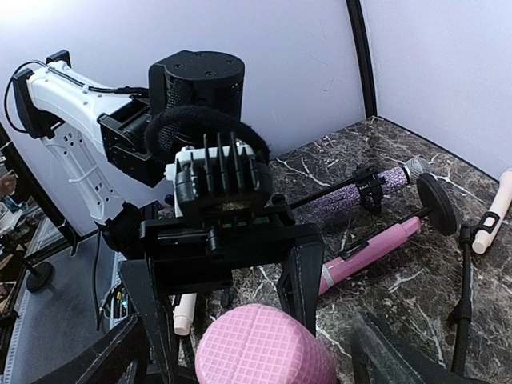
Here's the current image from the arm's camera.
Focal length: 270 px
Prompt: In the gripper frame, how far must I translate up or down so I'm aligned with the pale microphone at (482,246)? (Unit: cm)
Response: 11.9 cm down

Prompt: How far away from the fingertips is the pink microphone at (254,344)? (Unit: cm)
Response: 2.3 cm

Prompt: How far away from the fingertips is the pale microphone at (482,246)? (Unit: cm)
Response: 41.8 cm

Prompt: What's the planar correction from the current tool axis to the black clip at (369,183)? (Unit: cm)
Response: 18.4 cm right and 7.0 cm down

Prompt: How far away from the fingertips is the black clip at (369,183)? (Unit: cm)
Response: 35.9 cm

